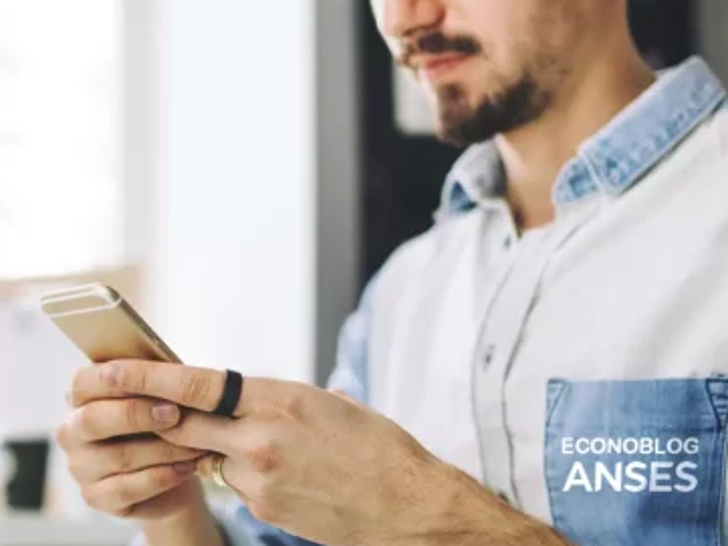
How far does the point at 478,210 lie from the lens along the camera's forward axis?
38.5 inches

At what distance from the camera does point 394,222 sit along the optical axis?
108 cm

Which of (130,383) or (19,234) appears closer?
(130,383)

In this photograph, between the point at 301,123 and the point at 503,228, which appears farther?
the point at 301,123

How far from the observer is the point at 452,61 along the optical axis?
2.84 ft

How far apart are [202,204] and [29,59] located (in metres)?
0.31

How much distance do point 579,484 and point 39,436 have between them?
2.25ft

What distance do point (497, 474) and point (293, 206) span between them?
39 centimetres

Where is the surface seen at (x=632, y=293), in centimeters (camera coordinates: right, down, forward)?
(17, 1, 82)

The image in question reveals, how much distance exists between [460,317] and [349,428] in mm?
261

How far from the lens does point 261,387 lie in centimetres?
69

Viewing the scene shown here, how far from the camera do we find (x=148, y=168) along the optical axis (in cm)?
148

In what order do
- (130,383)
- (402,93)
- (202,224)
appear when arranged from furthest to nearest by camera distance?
(202,224), (402,93), (130,383)

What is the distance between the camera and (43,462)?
1.28 metres

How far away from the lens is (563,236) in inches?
34.4

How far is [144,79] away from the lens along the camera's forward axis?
1.48 metres

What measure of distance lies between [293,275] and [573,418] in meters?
0.41

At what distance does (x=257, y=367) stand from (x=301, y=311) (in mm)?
105

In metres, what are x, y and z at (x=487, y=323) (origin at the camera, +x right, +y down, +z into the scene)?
(0.09, 0.04, 0.90)

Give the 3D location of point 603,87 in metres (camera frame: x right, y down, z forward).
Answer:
(0.17, -0.13, 0.88)

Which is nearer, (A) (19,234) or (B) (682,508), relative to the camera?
(B) (682,508)

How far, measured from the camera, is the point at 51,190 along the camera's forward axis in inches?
57.4

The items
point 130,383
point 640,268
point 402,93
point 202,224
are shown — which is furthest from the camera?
point 202,224
